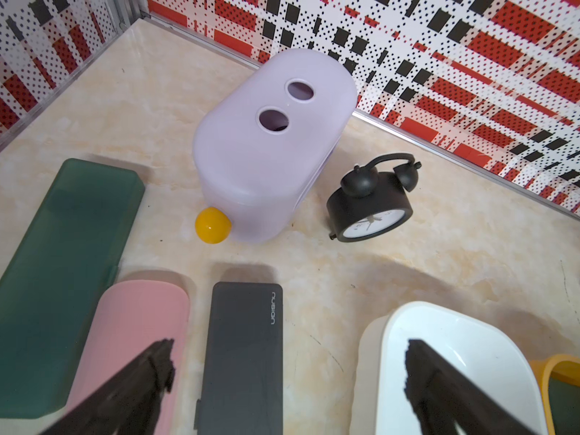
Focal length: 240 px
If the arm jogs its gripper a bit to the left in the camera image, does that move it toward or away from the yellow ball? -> toward
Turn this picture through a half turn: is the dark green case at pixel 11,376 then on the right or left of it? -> right
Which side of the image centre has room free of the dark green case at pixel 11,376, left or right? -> right
